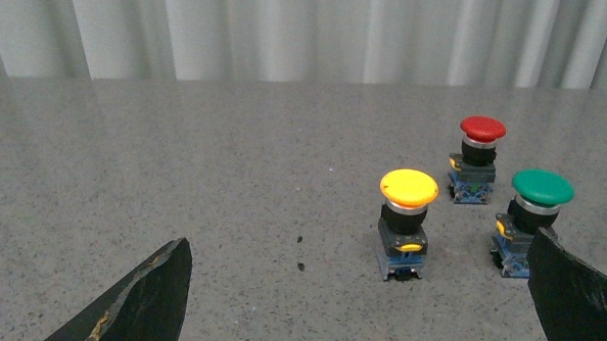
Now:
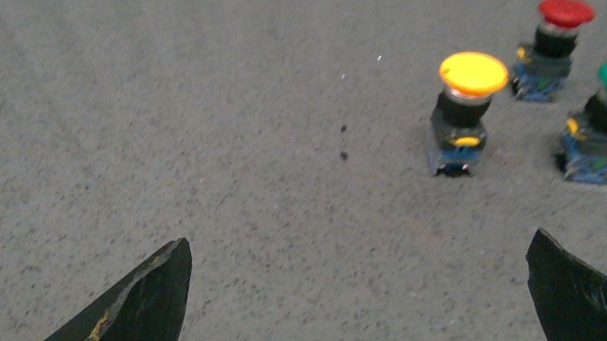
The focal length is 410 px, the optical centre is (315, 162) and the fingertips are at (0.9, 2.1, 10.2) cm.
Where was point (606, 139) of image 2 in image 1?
[529, 238]
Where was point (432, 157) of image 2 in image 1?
[382, 263]
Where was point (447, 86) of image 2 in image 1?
[387, 199]
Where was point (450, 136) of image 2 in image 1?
[395, 244]
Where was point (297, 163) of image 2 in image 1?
[257, 276]
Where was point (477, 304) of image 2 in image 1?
out of view
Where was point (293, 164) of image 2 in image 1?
[253, 278]
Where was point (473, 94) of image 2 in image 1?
[410, 206]
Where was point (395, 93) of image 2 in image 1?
[347, 202]
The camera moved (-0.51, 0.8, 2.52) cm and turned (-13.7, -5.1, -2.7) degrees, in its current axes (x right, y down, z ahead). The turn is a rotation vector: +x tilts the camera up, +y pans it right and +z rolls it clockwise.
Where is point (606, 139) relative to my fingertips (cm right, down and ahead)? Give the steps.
Match in image 1: (529, 238)
Lens distortion: small
With the camera's turn undone = (529, 238) rotated by (13.7, 5.1, 2.7) degrees = (572, 152)
Parallax in x = 572 − 606 = -34 px
Pixels from centre = 572 − 315 = 257 px
Depth = (focal length × move right − pixels from centre × move ahead) ÷ parallax = (410 × (-0.51) − 257 × 2.52) ÷ (-34) = (-209.1 − 647.64) ÷ (-34) = -856.74 ÷ (-34) = 25.2 cm
Right of the camera ≈ 18.2 cm
Down from the camera ≈ -1.4 cm
Offset = (right, down, depth) − fingertips = (18.2, -1.4, 25.2) − (0.9, 2.1, 10.2) = (17.3, -3.5, 15.0) cm
Is that point where the fingertips would close? no
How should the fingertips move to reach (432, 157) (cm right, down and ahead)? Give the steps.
Match in image 1: (382, 263)
Lens distortion: small
With the camera's turn undone = (382, 263) rotated by (13.7, 5.1, 2.7) degrees = (415, 168)
Parallax in x = 415 − 432 = -17 px
Pixels from centre = 415 − 315 = 100 px
Depth = (focal length × move right − pixels from centre × move ahead) ÷ parallax = (410 × (-0.51) − 100 × 2.52) ÷ (-17) = (-209.1 − 252) ÷ (-17) = -461.1 ÷ (-17) = 27.1 cm
Right of the camera = (x − centre x) × depth ÷ focal length = (432 − 315) × 27.1 ÷ 410 = 7.7 cm
Down from the camera = (y − centre y) × depth ÷ focal length = (157 − 162) × 27.1 ÷ 410 = -0.3 cm
Offset = (right, down, depth) − fingertips = (7.7, -0.3, 27.1) − (0.9, 2.1, 10.2) = (6.8, -2.4, 16.9) cm
Is that point where the fingertips would close? no
